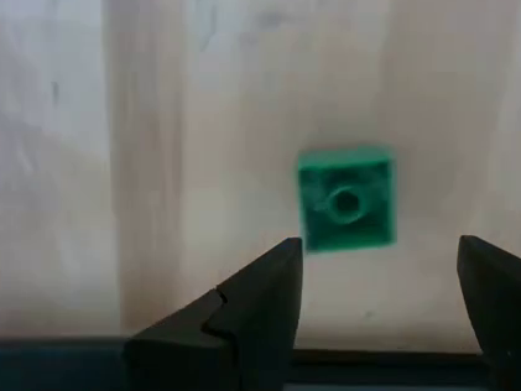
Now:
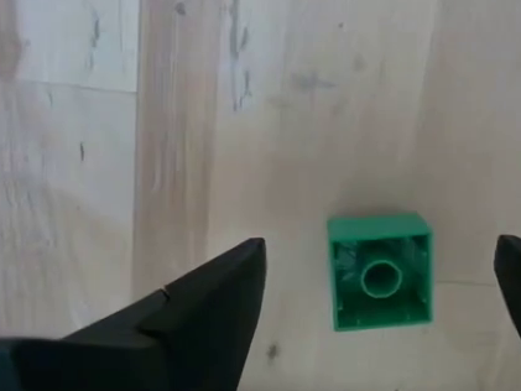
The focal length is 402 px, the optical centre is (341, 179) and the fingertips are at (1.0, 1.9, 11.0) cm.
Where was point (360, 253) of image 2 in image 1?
[327, 182]
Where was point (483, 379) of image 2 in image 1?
[445, 299]
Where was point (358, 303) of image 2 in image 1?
[324, 230]
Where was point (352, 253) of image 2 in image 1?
[319, 183]
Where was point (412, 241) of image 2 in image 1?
[373, 170]
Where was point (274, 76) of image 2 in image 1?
[239, 11]
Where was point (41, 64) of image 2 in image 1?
[5, 1]
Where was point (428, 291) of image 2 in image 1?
[389, 215]
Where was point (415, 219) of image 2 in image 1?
[375, 149]
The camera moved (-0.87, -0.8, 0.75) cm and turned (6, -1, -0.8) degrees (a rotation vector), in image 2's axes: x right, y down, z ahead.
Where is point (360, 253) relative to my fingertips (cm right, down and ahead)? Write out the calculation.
Same point in image 1: (327, 182)
Lens distortion: small
With the camera's turn undone = (327, 182) rotated by (-6, 1, 0.8) degrees = (334, 224)
Disparity in y = 224 − 253 = -29 px
Pixels from centre = 224 − 179 = 45 px
Depth = (focal length × move down − pixels from centre × move ahead) ÷ disparity = (402 × (-0.8) − 45 × 0.75) ÷ (-29) = (-321.6 − 33.75) ÷ (-29) = -355.35 ÷ (-29) = 12.3 cm
Right of the camera = (x − centre x) × depth ÷ focal length = (360 − 341) × 12.3 ÷ 402 = 0.6 cm
Down from the camera = (y − centre y) × depth ÷ focal length = (253 − 179) × 12.3 ÷ 402 = 2.3 cm
From the fingertips = (right, down, depth) − fingertips = (0.6, 2.3, 12.3) − (1.0, 1.9, 11.0) = (-0.4, 0.4, 1.3) cm
Would the fingertips close on that exact spot? maybe
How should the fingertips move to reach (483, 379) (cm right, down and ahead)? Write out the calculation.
Same point in image 1: (445, 299)
Lens distortion: small
With the camera's turn undone = (445, 299) rotated by (-6, 1, 0.8) degrees = (455, 349)
Disparity in y = 349 − 379 = -30 px
Pixels from centre = 349 − 179 = 170 px
Depth = (focal length × move down − pixels from centre × move ahead) ÷ disparity = (402 × (-0.8) − 170 × 0.75) ÷ (-30) = (-321.6 − 127.5) ÷ (-30) = -449.1 ÷ (-30) = 15.0 cm
Right of the camera = (x − centre x) × depth ÷ focal length = (483 − 341) × 15.0 ÷ 402 = 5.3 cm
Down from the camera = (y − centre y) × depth ÷ focal length = (379 − 179) × 15.0 ÷ 402 = 7.5 cm
From the fingertips = (right, down, depth) − fingertips = (5.3, 7.5, 15.0) − (1.0, 1.9, 11.0) = (4.3, 5.6, 4.0) cm
Would the fingertips close on that exact spot? no
